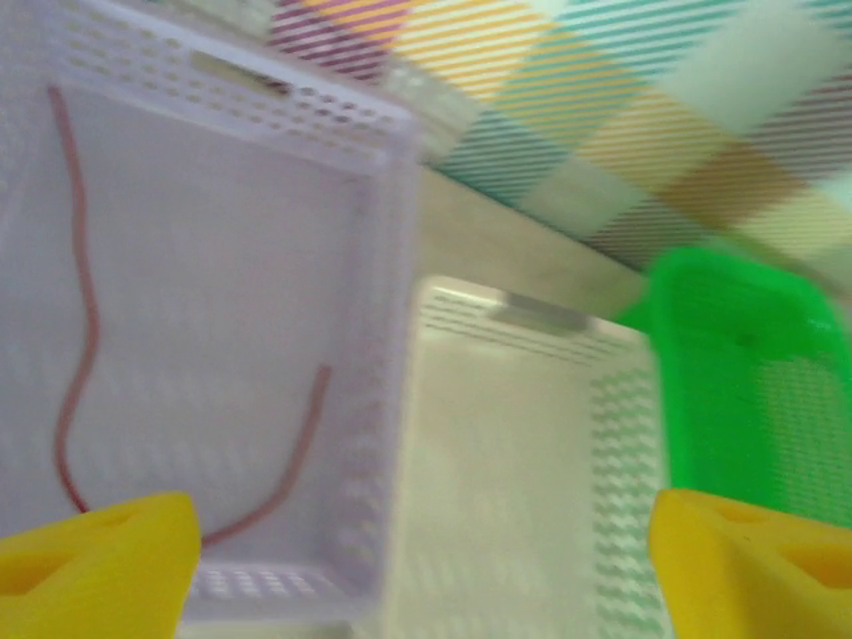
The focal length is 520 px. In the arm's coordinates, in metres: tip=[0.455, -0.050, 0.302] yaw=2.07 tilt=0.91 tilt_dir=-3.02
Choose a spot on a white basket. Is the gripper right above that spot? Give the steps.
White basket: at (534, 459)
Where the gripper would land: (230, 522)
Error right in the picture ≈ 0.231 m
Error up in the picture ≈ 0.048 m
Picture right, in the arm's axes = (cos(yaw), sin(yaw)) = (cos(2.07), sin(2.07)) = (-0.479, 0.878)
Picture up, in the arm's axes = (-sin(yaw), cos(yaw)) = (-0.878, -0.479)
Move = error right × picture right + error up × picture up = 0.231 × (-0.479, 0.878) + 0.048 × (-0.878, -0.479) = (-0.153, 0.180) m
Target = tip + move = (0.455, -0.050) + (-0.153, 0.180) = (0.302, 0.130) m
Distance to move = √((-0.153)² + 0.180²) = 0.236 m
Lined up (within 0.02 m)? 0.236 ≥ 0.02, so no
